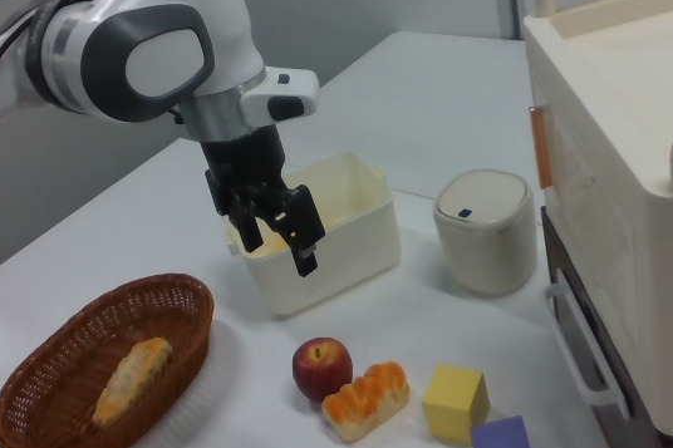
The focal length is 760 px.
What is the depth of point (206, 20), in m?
0.644
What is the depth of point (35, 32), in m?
0.636
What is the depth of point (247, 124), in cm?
69.8
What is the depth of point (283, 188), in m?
0.745
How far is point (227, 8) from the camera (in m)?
0.655
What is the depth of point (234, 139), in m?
0.731
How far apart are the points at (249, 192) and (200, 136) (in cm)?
8.9
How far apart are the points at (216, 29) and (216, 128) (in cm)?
9.2
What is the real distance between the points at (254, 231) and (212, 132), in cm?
17.7
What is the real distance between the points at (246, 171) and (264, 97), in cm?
7.8
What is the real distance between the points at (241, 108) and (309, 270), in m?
0.186
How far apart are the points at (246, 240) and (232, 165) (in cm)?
14.2
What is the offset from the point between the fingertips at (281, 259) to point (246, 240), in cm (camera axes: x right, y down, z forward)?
-4.0, -1.9, 1.7
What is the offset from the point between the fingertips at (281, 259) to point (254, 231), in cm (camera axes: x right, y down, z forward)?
-3.3, -2.8, 2.2
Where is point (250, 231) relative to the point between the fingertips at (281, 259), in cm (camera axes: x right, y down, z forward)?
-3.7, -2.8, 1.8
